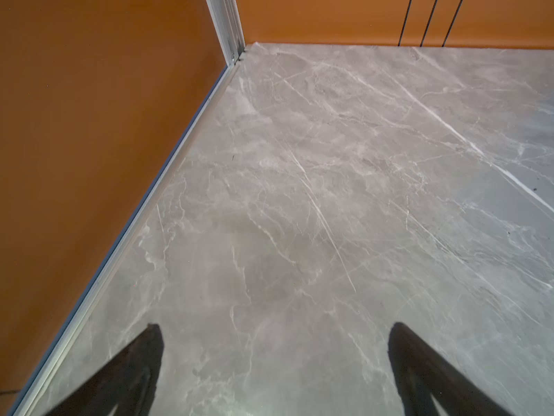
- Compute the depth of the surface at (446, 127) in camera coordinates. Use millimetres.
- approx. 309 mm
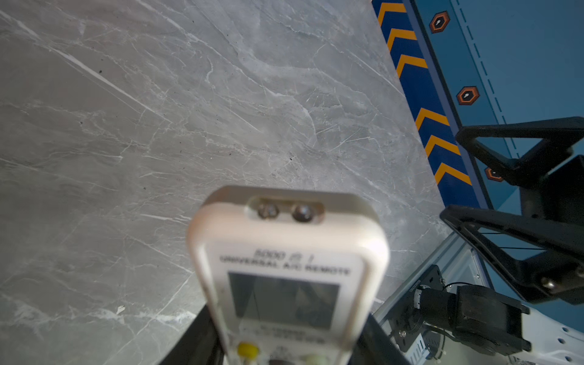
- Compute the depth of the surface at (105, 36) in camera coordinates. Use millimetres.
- approx. 254 mm
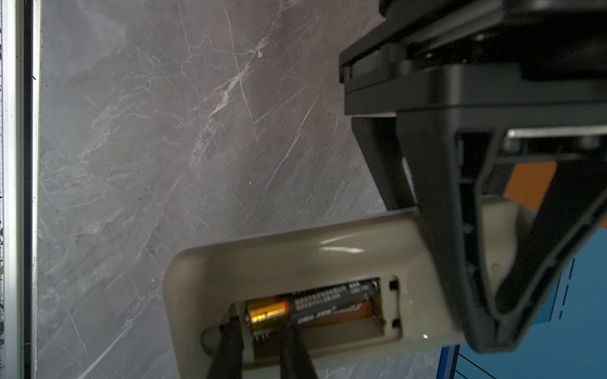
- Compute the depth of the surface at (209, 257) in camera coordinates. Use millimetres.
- approx. 100 mm
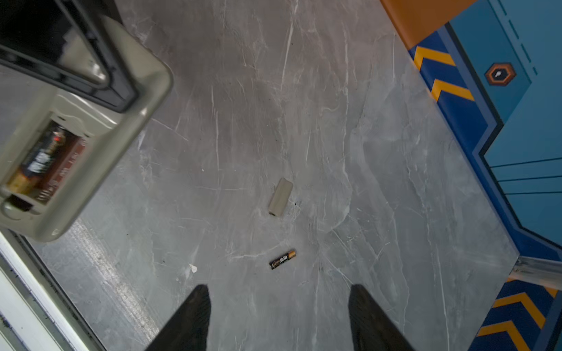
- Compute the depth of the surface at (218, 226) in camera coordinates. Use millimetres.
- approx. 342 mm
